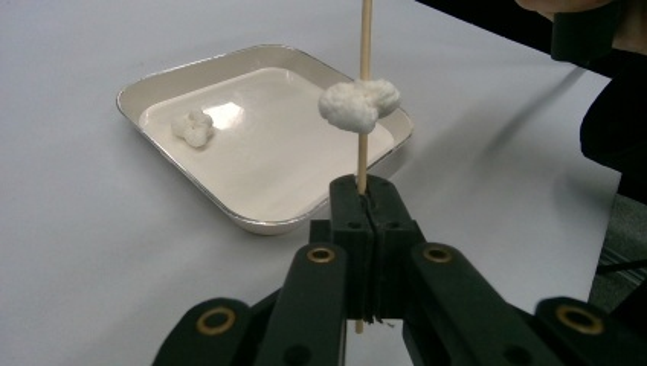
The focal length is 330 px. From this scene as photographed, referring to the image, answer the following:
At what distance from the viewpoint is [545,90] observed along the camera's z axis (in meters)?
0.351

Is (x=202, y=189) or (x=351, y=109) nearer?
(x=351, y=109)

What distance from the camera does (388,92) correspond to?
10.8 centimetres

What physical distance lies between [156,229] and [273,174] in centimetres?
6.9

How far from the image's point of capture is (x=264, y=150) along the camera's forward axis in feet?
0.688

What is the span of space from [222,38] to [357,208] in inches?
11.20

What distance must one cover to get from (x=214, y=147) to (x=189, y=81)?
0.066 metres

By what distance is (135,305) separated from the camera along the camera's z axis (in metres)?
0.134

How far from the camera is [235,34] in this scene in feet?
1.067

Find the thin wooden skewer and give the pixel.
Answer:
[365, 46]

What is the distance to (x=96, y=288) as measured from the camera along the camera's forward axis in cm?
13.6

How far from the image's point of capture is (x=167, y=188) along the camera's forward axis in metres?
0.179

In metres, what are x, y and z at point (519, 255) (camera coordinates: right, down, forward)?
(0.111, 0.041, 0.186)

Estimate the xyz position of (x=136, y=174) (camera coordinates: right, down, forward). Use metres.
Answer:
(-0.103, -0.005, 0.182)

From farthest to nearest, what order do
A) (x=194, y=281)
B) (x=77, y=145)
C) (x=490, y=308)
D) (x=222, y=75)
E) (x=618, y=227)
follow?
(x=618, y=227) → (x=222, y=75) → (x=77, y=145) → (x=194, y=281) → (x=490, y=308)

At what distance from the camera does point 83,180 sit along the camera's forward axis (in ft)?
0.568

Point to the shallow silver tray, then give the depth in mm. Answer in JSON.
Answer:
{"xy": [153, 78], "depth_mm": 216}

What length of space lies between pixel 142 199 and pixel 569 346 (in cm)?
18.0

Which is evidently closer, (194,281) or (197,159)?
(194,281)
